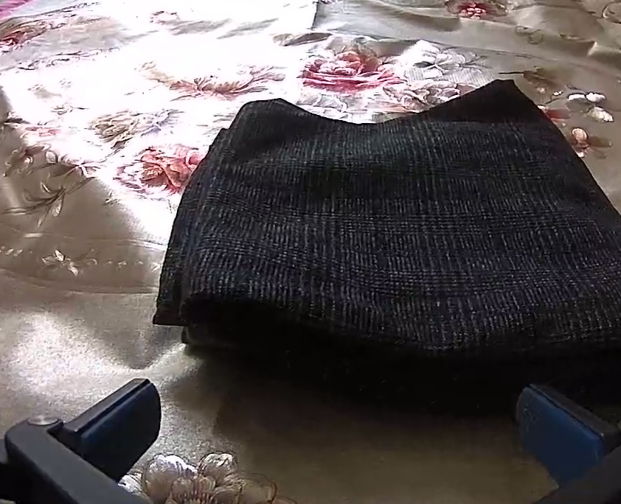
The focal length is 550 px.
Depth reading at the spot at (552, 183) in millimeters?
about 260mm

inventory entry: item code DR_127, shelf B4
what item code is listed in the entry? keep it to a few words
DR_127

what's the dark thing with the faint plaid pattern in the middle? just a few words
a folded piece of fabric

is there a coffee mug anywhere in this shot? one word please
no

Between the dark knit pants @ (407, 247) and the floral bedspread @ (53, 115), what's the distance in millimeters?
about 366mm

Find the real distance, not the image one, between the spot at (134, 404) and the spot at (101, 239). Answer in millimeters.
about 194mm

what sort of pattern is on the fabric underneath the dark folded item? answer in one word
floral

